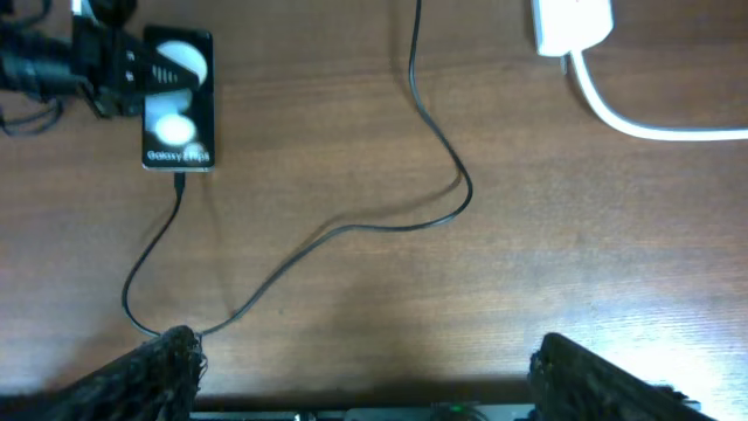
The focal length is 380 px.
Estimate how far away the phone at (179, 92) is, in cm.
43.0
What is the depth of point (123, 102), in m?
0.378
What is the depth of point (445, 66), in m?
0.401
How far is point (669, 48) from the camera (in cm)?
37.3
